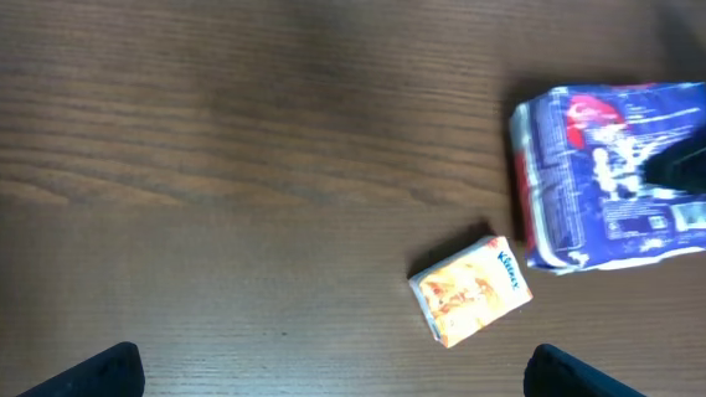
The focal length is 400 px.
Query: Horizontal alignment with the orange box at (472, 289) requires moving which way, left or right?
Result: The answer is right.
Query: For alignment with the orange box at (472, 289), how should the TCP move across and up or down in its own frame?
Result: It's 9.9 centimetres to the right and 9.4 centimetres down in the gripper's frame.
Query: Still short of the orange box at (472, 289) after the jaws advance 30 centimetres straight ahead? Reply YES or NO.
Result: NO
